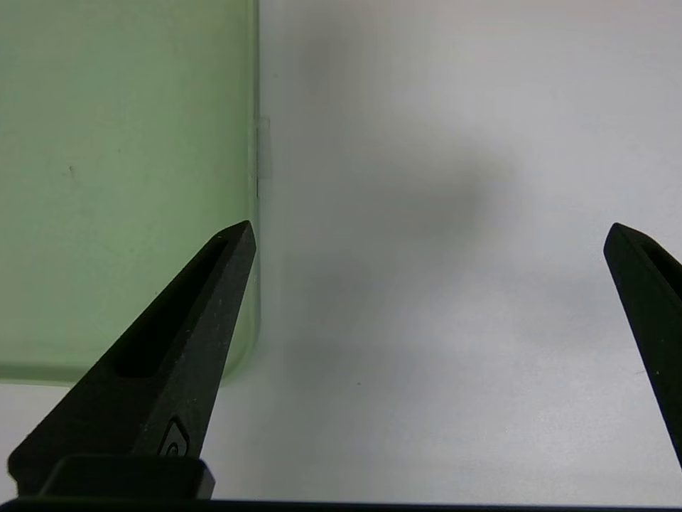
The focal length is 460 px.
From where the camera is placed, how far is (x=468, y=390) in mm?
227

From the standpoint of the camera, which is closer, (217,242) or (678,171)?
(217,242)

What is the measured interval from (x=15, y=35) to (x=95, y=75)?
5.1 cm

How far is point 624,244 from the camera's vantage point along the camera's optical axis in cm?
11.1

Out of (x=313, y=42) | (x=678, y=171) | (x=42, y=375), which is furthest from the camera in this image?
(x=42, y=375)

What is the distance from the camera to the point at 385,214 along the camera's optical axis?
235 millimetres

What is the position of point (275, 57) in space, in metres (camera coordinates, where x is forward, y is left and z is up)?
(0.246, 0.034, 0.103)

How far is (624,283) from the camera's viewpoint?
111 millimetres

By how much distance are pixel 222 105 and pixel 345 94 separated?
6.5 centimetres

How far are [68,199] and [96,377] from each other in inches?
8.71

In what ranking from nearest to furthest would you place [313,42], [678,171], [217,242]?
[217,242]
[678,171]
[313,42]

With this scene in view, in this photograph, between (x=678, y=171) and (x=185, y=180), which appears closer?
(x=678, y=171)

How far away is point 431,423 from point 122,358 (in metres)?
0.182

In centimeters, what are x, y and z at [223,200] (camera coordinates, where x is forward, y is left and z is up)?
(25.1, 6.1, 2.9)

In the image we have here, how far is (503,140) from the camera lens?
22.3 cm

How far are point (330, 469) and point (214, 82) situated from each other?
0.212 metres

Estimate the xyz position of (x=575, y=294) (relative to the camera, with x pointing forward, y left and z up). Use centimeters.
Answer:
(21.6, -11.5, -1.9)

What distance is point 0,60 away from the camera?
0.892 feet

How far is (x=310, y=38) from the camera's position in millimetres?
243

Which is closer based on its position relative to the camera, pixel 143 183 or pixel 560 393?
pixel 560 393

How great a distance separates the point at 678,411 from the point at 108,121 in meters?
0.280

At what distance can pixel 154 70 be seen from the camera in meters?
0.255

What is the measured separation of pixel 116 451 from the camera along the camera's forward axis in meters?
0.068
